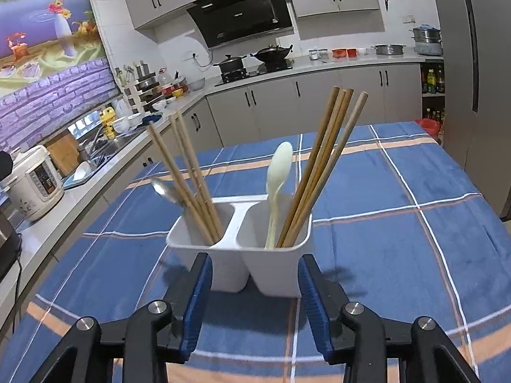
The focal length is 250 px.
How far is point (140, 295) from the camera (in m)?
0.315
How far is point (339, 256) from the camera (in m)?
0.294
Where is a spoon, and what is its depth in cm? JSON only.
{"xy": [281, 160], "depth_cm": 25.4}
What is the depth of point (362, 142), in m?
0.511
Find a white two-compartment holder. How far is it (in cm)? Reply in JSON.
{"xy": [241, 254], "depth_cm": 22.8}
